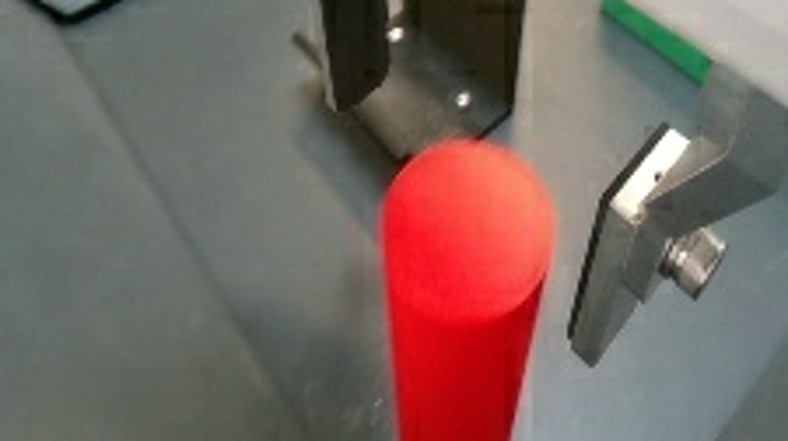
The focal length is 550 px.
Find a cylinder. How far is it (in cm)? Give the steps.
Pixel: (464, 225)
Opposite edges: (394, 343), (527, 343)
Size in the image = 527 − 394 = 133 px
Physical size ≈ 4.0 cm
Depth = focal length × physical size / size in the image = 550 × 4.0 / 133 = 16.5 cm
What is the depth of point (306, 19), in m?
0.447
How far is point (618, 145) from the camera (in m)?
0.385
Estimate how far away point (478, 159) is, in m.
0.168
